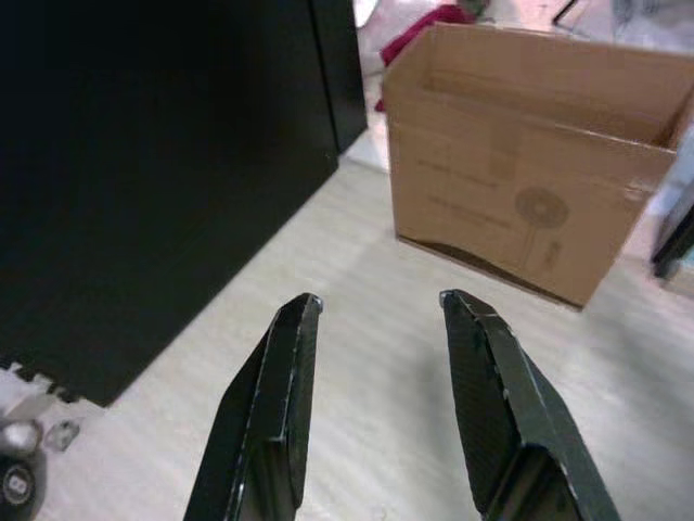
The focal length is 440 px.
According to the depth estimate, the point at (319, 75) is 988mm from the camera.
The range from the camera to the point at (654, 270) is 878mm.
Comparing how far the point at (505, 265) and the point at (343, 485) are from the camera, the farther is the point at (505, 265).
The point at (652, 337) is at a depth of 823mm.
